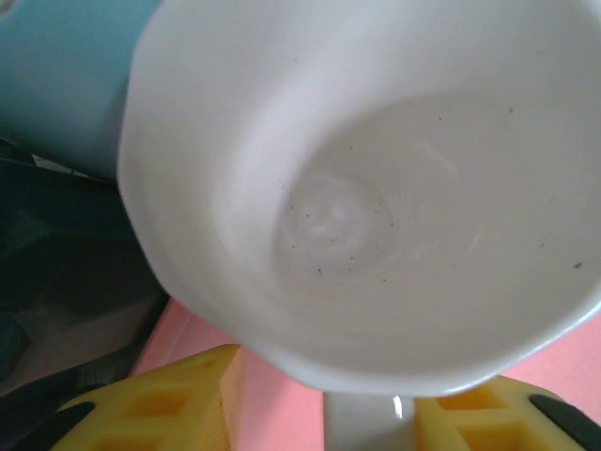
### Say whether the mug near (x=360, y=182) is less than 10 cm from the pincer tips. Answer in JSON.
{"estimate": true}

